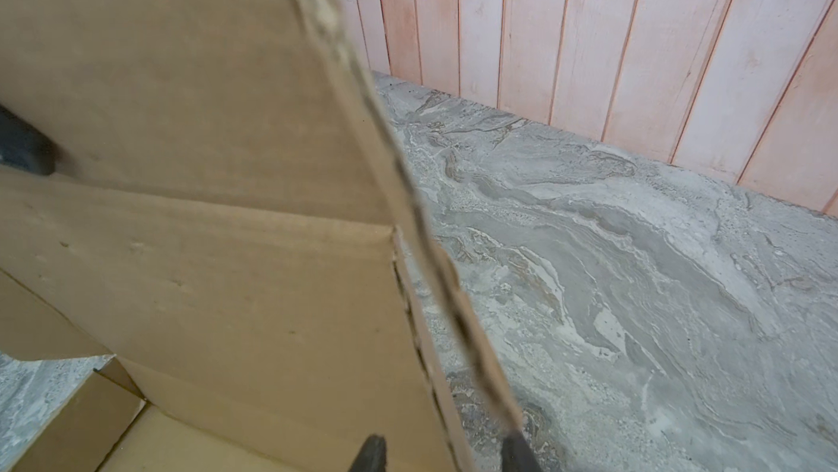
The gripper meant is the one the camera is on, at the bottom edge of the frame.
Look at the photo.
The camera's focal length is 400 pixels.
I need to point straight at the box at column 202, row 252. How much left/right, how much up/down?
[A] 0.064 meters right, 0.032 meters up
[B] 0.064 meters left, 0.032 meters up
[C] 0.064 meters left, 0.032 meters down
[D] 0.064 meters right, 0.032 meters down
B
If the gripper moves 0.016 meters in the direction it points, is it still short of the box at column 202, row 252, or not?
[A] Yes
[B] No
A
